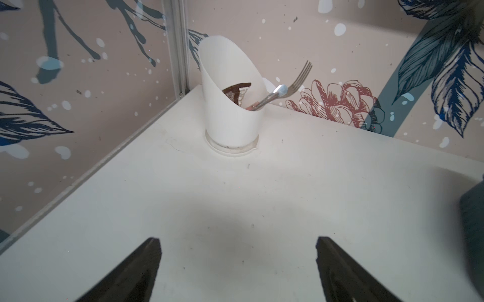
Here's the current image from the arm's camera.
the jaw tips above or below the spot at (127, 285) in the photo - Above.
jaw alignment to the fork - Right 75 mm, then up 37 mm.
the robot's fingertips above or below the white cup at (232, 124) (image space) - Below.
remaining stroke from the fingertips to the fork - 236 mm.
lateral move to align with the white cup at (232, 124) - Left 11 mm.
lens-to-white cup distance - 287 mm.
